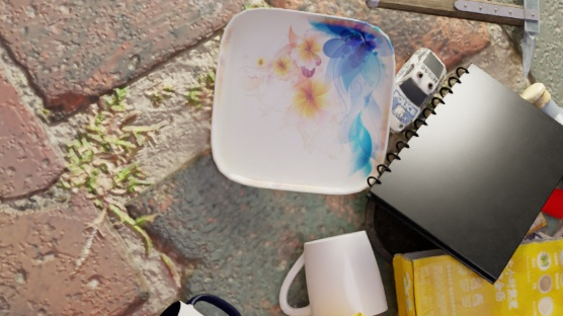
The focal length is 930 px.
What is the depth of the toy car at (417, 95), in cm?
104.0
